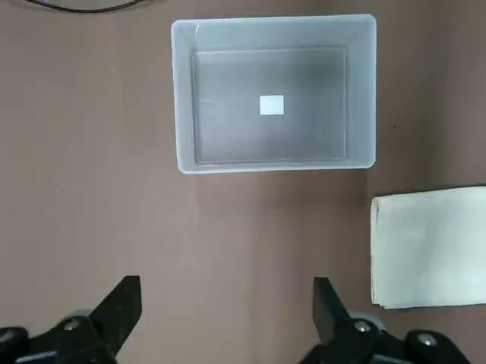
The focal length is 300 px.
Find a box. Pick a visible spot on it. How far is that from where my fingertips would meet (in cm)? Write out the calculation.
Where the fingertips would meet: pixel (228, 281), depth ≈ 15.6 cm
Box: pixel (183, 98), depth ≈ 50.9 cm
Ahead = object depth - fingertip depth = 50.9 - 15.6 = 35.3 cm
Right of the fingertips ≈ -9.7 cm
Down from the fingertips ≈ -20.3 cm
Straight-line distance = √(ahead² + right² + down²) = √(35.3² + (-9.7)² + (-20.3)²) = 41.9 cm
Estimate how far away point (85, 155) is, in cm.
57.3
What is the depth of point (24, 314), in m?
0.604
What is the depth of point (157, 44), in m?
0.553
